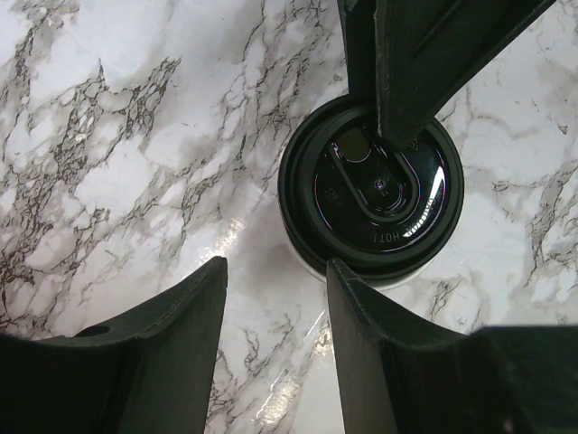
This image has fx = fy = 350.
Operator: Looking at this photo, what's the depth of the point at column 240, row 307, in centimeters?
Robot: 26.2
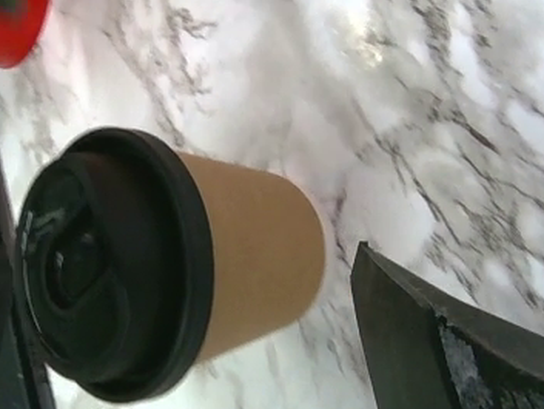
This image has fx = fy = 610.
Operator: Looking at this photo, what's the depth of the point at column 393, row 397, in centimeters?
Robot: 12.5
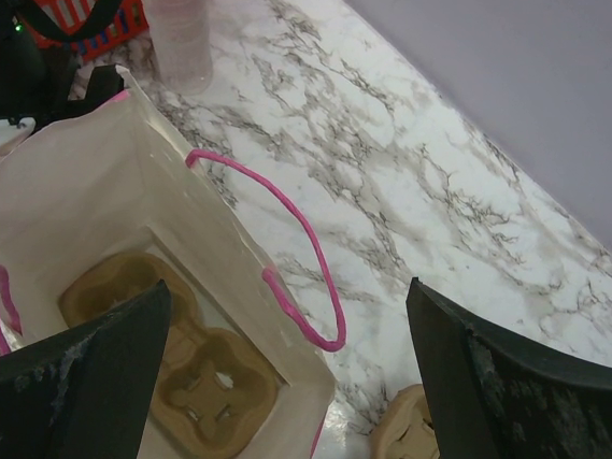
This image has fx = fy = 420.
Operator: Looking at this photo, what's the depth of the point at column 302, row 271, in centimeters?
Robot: 48.6
